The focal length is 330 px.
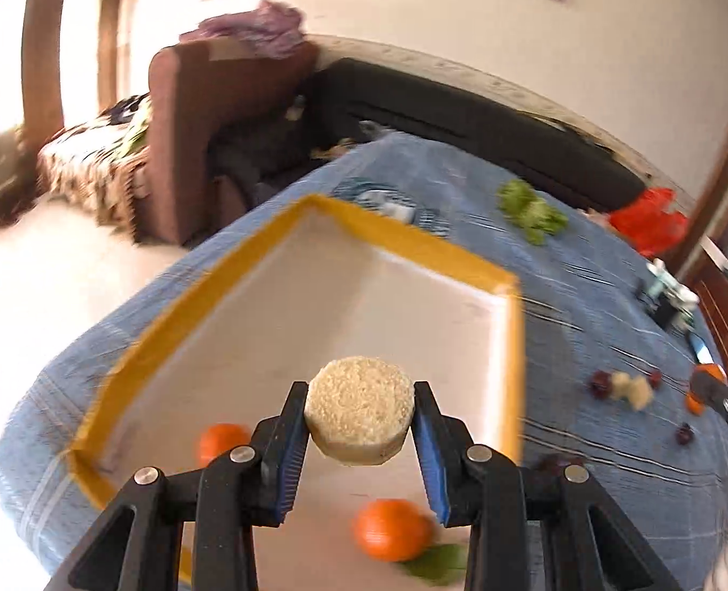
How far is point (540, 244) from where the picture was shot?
0.46 m

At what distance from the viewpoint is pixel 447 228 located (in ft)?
1.33

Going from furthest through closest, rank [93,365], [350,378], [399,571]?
[93,365], [399,571], [350,378]

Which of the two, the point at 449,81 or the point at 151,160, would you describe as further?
the point at 449,81

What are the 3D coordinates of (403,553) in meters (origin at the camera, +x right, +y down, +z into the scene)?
(0.020, 0.129, 0.127)

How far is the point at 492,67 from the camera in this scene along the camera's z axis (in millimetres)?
1289

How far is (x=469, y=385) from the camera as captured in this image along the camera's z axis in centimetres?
24.7

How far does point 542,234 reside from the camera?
48.6cm

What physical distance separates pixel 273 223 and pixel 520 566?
0.29m

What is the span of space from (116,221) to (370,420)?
1859 millimetres

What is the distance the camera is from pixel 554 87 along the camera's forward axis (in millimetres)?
1220

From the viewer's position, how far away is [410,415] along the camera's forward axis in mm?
98

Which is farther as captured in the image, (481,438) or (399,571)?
(481,438)

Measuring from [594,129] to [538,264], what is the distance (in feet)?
4.98

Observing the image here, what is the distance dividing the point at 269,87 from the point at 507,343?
1.51 m

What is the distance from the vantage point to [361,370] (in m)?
0.11

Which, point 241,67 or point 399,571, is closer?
point 399,571

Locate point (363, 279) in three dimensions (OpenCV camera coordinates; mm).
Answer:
(0, -15, 309)

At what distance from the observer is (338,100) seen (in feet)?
4.68

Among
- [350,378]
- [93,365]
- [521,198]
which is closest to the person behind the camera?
[350,378]

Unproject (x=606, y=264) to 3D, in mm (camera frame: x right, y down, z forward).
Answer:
(459, -63, 500)

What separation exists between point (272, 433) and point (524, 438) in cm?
21.8

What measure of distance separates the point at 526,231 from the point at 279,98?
1.39 metres
